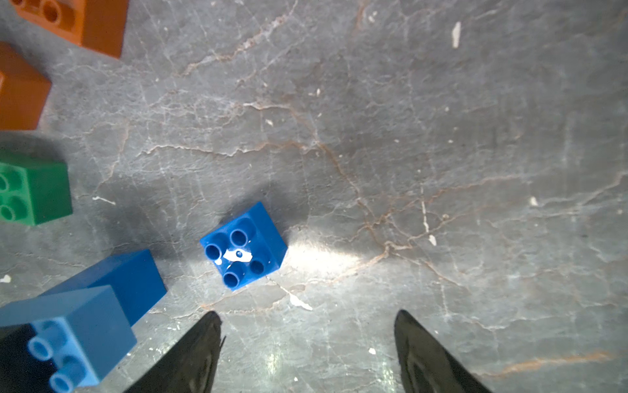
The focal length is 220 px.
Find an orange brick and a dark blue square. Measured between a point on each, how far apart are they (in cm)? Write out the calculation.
Orange brick: at (88, 22), depth ≈ 9.5 cm
Dark blue square: at (245, 247), depth ≈ 10.8 cm
Gap in the image plane ≈ 11.4 cm
Depth gap = 10.8 - 9.5 = 1.3 cm
Straight-line distance = √(gap in the image plane² + depth gap²) = √(11.4² + 1.3²) = 11.5 cm
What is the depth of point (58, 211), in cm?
13.4
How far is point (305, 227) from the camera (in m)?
0.125
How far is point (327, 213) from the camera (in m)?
0.121
